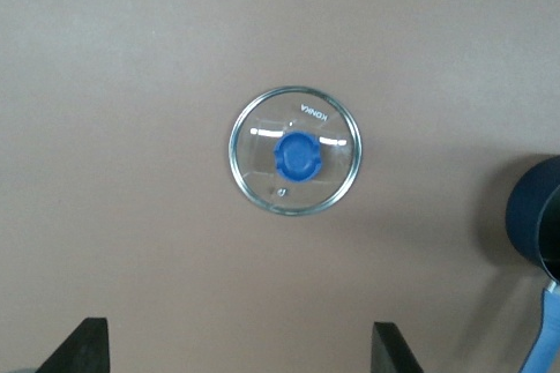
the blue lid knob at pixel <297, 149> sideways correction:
right by 4.3 cm
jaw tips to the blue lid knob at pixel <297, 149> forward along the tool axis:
37.7 cm
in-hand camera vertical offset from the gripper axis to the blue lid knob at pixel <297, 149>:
up by 6.4 cm
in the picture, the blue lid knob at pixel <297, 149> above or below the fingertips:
above
